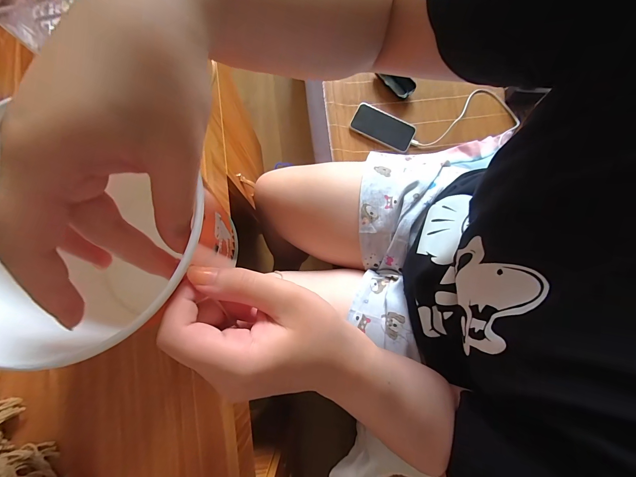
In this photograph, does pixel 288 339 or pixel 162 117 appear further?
pixel 288 339

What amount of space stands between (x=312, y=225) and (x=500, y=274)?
0.32 meters

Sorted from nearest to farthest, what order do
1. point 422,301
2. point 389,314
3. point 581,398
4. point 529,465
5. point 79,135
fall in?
point 79,135, point 581,398, point 529,465, point 422,301, point 389,314

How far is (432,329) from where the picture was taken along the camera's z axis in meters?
0.40

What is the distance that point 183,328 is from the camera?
15.4 centimetres

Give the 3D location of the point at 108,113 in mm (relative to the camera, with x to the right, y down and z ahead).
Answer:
(-79, -47, 112)

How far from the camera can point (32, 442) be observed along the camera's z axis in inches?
10.37

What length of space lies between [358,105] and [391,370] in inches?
25.00

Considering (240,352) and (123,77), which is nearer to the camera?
(123,77)

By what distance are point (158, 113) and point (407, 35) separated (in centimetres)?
25.6

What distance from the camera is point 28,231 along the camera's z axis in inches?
4.41

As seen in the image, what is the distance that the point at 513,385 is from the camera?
232 millimetres

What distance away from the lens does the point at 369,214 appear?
50.1 centimetres

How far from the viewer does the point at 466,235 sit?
0.32 metres

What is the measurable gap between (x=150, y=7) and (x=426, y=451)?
37.4cm

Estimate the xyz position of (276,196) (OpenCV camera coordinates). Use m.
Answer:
(-0.077, -0.077, 0.548)

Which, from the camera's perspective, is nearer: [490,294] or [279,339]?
[279,339]

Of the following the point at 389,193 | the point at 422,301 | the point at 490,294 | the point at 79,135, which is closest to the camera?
the point at 79,135

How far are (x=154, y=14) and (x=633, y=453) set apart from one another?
1.033 ft

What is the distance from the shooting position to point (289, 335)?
0.17 metres

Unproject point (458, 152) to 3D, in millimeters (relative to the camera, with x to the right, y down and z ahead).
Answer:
(302, -183, 633)

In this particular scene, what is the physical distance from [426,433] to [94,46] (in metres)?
0.34

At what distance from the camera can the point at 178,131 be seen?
128 millimetres
